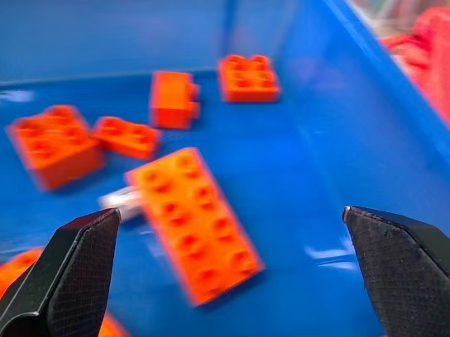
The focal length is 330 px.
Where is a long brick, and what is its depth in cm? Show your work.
Position in the image: (193, 221)
Edge pixels: (161, 158), (229, 289)
Size in the image = sqrt((229 - 161)^2 + (289 - 158)^2) = 148 px
True size ≈ 6.6 cm
Distance from the camera = focal length * true size / size in the image = 330 * 6.6 / 148 = 14.7 cm
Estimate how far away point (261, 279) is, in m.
0.141
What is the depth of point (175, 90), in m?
0.187
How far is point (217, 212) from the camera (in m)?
0.145
